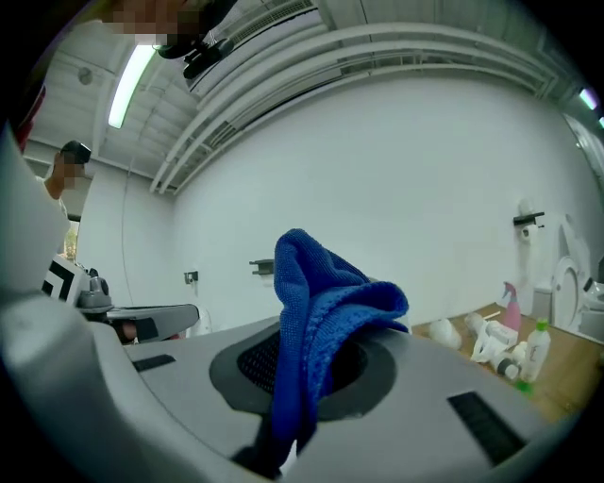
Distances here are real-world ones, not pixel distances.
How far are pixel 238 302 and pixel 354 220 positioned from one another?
1.130 m

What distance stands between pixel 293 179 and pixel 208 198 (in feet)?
4.187

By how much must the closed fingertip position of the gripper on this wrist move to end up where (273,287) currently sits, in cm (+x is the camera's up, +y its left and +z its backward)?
(-26.4, 22.2, -87.9)

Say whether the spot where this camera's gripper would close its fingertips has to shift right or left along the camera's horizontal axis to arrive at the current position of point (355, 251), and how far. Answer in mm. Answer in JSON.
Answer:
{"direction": "right", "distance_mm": 295}

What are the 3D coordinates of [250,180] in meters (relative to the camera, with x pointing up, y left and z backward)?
(0.605, 0.525, -1.256)

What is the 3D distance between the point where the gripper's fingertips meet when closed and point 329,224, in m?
0.803

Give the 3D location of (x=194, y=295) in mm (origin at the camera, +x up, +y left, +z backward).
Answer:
(-663, 1389, -1471)

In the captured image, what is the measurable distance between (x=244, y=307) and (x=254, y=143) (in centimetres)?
165.9

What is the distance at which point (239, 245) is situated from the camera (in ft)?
3.901

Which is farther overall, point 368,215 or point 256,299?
point 256,299

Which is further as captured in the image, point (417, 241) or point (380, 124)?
point (380, 124)

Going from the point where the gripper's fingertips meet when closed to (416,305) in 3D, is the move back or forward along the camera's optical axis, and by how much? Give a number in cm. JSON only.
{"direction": "forward", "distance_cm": 50.3}

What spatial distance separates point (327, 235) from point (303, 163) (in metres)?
0.613

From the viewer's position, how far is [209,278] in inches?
52.97

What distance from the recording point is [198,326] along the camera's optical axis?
0.810m

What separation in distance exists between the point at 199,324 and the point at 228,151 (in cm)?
196.5

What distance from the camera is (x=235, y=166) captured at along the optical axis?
1412 mm

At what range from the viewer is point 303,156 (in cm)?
103.7

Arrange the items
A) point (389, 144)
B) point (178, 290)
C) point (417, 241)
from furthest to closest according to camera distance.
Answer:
point (178, 290)
point (389, 144)
point (417, 241)

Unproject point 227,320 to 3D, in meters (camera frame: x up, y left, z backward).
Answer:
(-0.732, 0.732, -1.158)

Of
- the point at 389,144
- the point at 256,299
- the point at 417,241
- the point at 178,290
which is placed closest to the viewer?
the point at 417,241

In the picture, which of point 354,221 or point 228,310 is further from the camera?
point 228,310

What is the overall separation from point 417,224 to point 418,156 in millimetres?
475

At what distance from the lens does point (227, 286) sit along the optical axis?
119.9 centimetres

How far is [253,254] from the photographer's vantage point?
110.4 cm

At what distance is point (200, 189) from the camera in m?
1.728

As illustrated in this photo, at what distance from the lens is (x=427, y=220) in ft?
2.104
